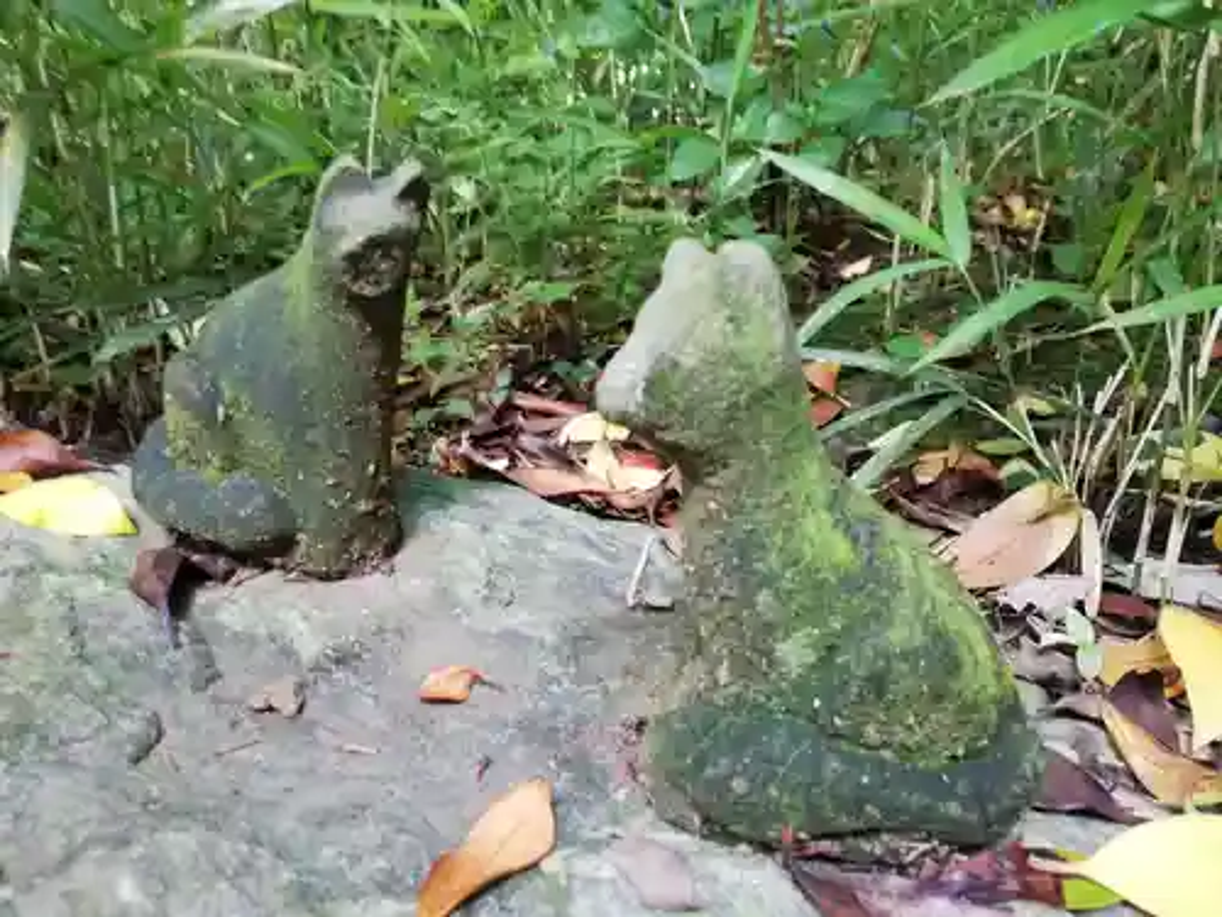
the tall grass blade at x=861, y=201 camera depth:
1089 mm.
the yellow fallen leaf at x=1015, y=536 distance from lens:
1138 mm.
Distance (pixel x=1049, y=717, the yellow fallen leaf at x=1015, y=536):
144 mm.
pixel x=1049, y=717 depth estimate:
1022 mm.
